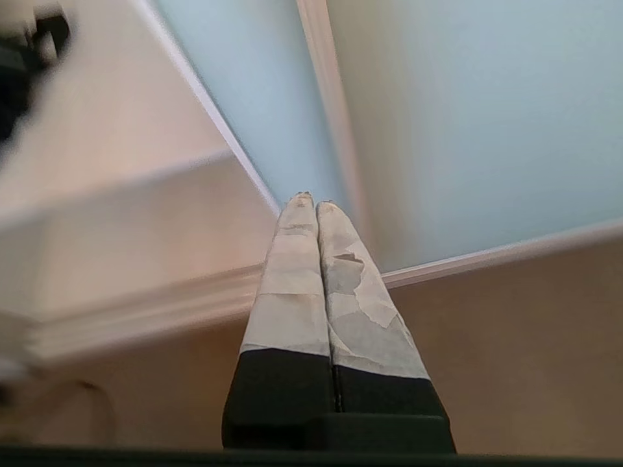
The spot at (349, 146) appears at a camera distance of 47.7 cm.
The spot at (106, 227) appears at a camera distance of 112.0 cm.
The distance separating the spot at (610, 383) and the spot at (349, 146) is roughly 79.8 cm.
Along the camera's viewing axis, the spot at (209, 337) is 103.2 cm out.
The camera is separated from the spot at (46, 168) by 61.0 cm.
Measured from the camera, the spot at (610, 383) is 88.7 cm away.
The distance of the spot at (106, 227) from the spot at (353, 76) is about 95.9 cm.
